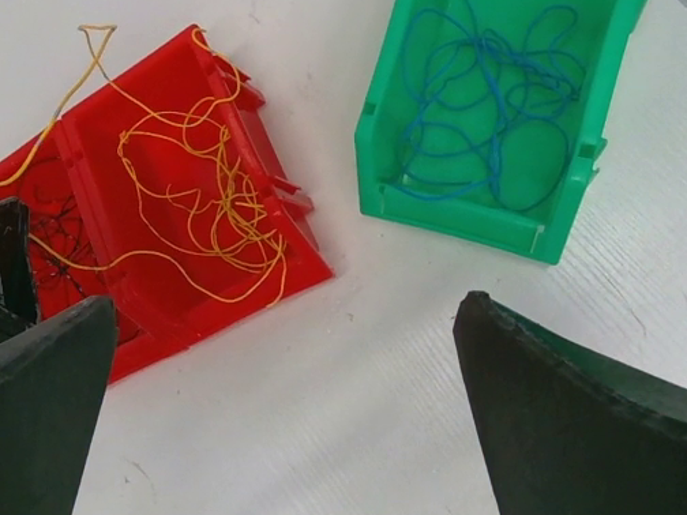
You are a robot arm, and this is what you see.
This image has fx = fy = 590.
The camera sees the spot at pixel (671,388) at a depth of 9.2cm.
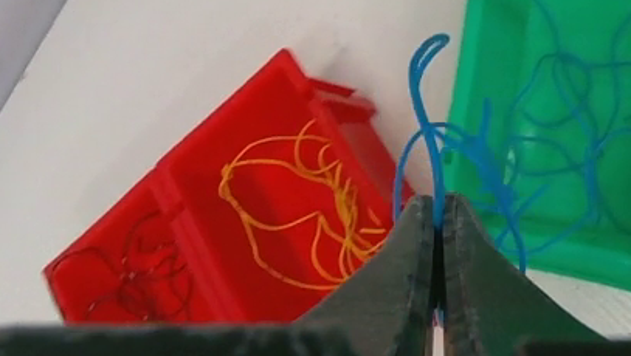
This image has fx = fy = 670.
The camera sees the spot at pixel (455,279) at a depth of 9.5cm.
